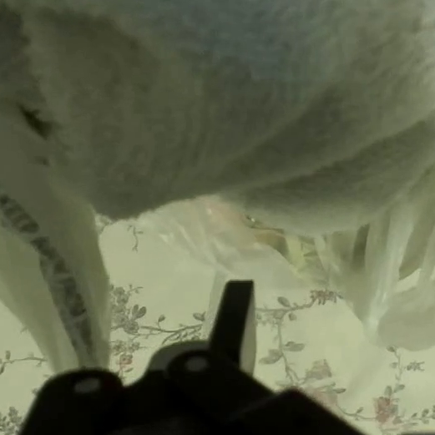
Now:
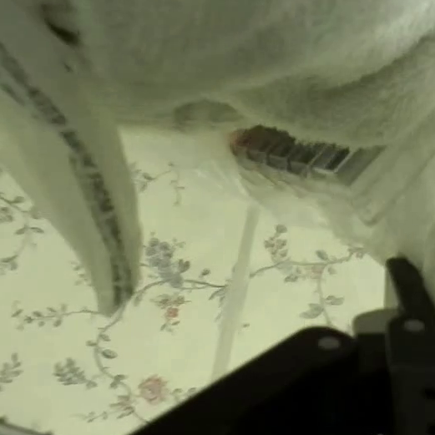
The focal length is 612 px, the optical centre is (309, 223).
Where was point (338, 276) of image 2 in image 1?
[299, 322]
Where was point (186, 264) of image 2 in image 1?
[142, 310]
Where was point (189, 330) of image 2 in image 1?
hidden
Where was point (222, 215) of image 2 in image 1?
[181, 260]
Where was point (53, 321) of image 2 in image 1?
out of view
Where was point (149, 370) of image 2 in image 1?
hidden
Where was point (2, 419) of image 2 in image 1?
out of view
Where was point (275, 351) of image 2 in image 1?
on the gripper
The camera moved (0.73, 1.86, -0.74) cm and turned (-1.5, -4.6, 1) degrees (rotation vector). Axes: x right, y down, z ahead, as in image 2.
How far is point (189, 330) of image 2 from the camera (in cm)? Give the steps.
Match in image 1: hidden, so can't triangulate
Estimated depth ≈ 42.8 cm
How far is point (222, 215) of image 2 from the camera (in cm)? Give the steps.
Match in image 1: (181, 260)
Lens distortion: small
With the camera's turn undone = (181, 260) rotated by (1.5, 4.6, -1) degrees = (232, 245)
Parallax in y = 245 - 215 = 30 px
Pixels from centre = 245 - 223 = 22 px
Depth = (focal length · move down - pixels from centre · move ahead) / parallax = (612 · 1.86 - 22 · (-0.74)) / 30 = (1138.32 - (-16.28)) / 30 = 1154.6 / 30 = 38.5 cm
